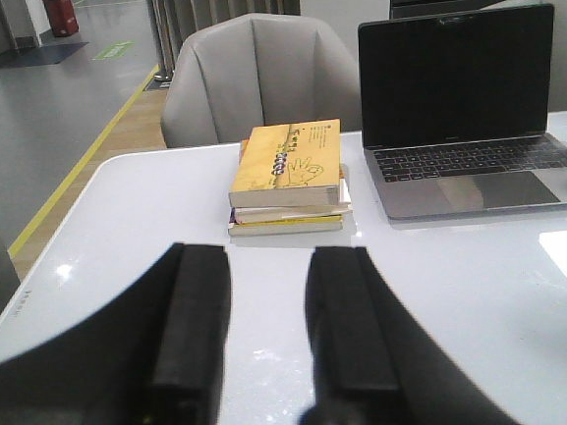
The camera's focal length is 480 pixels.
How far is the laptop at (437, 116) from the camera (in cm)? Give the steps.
Physical span: about 29.5 cm
Edges: (362, 124), (546, 105)
Apparent span = sqrt((546 - 362)^2 + (124 - 105)^2) = 185 px
Depth = focal length * physical span / apparent span = 480 * 29.5 / 185 = 76.5 cm
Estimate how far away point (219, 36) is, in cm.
113.0
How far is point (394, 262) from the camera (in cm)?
57.3
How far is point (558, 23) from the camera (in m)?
1.033
